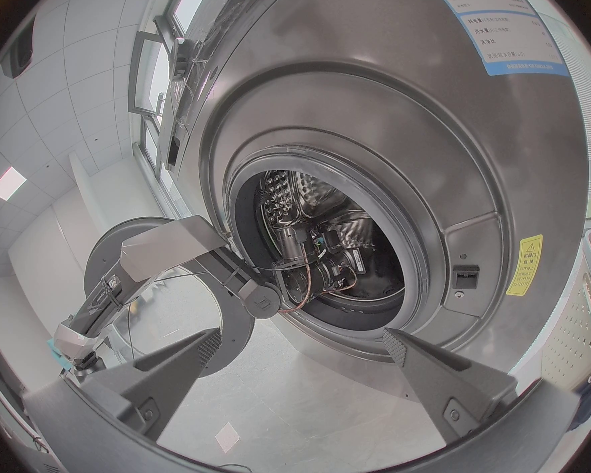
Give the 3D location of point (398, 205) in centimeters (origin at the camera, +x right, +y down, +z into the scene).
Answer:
(7.5, -2.3, 11.5)

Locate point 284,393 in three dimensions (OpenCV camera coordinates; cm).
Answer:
(-3.8, 53.4, 46.3)

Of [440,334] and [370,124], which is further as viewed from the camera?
[440,334]

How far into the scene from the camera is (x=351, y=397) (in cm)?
37.0

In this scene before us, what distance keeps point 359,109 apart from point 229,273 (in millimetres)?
233

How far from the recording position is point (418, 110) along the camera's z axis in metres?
0.072

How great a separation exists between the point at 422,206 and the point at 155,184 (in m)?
4.275

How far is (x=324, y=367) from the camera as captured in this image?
1.640 ft

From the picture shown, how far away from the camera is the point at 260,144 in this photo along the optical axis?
0.167m

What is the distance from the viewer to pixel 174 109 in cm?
19.3

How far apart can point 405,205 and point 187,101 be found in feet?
0.908

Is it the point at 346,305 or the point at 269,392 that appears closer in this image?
the point at 346,305

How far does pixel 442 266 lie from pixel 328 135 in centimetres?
13.9

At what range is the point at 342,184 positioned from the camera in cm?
13.1

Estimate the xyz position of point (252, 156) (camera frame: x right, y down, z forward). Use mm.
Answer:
(-46, -86, 176)

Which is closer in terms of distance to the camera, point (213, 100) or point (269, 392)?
point (213, 100)

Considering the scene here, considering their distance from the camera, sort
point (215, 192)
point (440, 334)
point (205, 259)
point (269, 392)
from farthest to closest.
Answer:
1. point (269, 392)
2. point (215, 192)
3. point (205, 259)
4. point (440, 334)

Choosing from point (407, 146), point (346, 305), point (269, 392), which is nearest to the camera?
point (407, 146)

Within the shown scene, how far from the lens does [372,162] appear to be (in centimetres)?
11.3

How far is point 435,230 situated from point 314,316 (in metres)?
0.283

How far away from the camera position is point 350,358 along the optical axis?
0.317m

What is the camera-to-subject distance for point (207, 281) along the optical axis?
34.2 centimetres

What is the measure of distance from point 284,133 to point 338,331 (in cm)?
31.4
